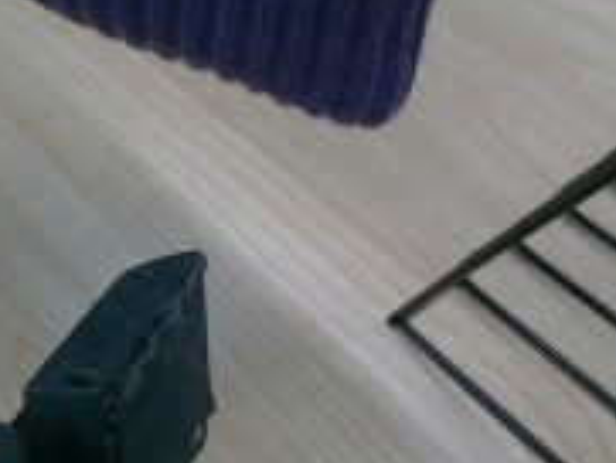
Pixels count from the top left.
From the viewpoint of this photo, the spot at (165,15) is 0.177 meters away.
In the comparison between the spot at (253,348) and the spot at (372,56), the closer to the camera is the spot at (372,56).
From the lens, the spot at (314,440) is about 0.243 meters away.
Straight-line distance, the spot at (389,410) to the spot at (253,348): 0.054 meters.
